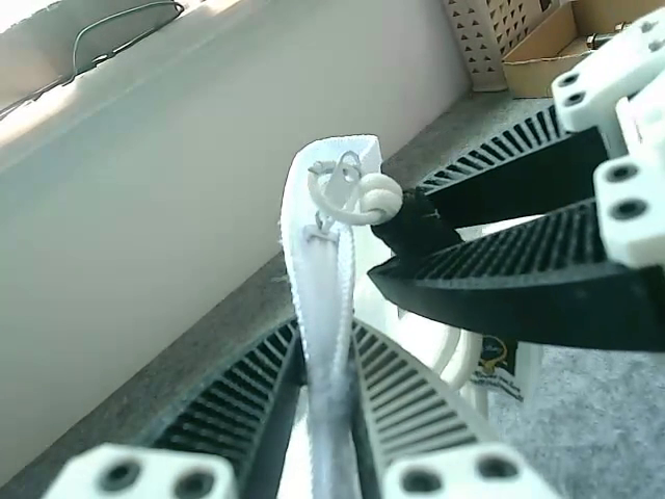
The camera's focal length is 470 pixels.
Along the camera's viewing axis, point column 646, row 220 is 8 cm out.
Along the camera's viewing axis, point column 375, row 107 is 60 cm out.
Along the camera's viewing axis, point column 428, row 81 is 64 cm out.
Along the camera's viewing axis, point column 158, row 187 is 48 cm out.
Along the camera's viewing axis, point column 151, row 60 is 41 cm out.
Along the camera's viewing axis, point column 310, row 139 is 56 cm out.
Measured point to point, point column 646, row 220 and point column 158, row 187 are 47 cm apart.
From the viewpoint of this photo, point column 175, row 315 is 53 cm away.
